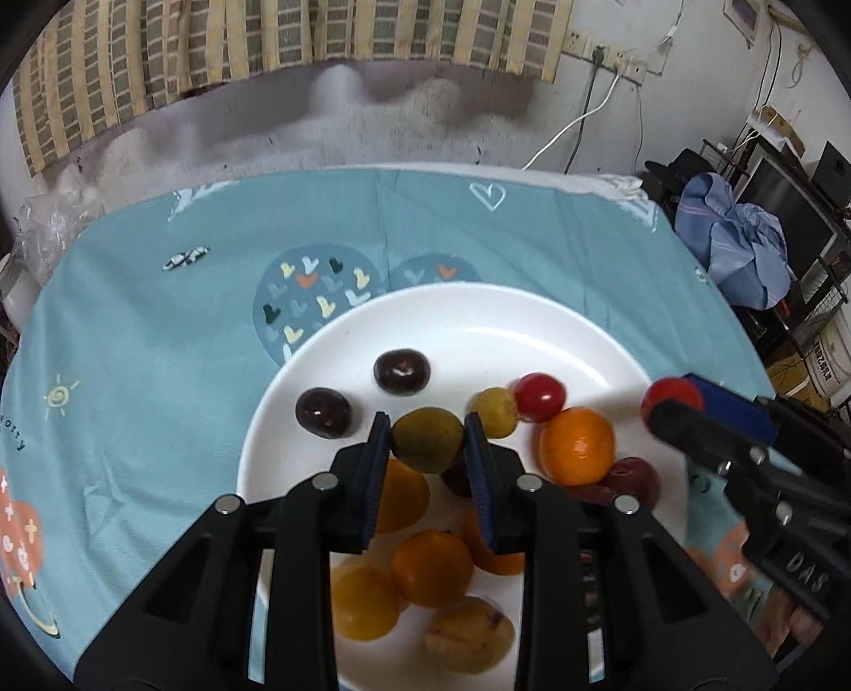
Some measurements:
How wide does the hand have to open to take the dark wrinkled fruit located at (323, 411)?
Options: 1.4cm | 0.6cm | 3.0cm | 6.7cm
3.0cm
